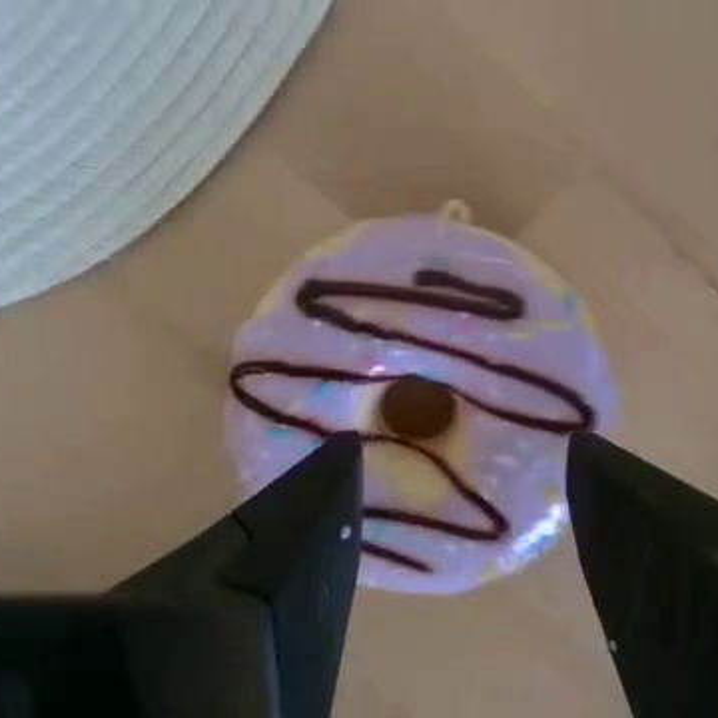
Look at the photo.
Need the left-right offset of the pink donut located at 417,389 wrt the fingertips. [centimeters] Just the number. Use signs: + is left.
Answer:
+1.0
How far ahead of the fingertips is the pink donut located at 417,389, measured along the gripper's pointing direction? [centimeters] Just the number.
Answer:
1.4
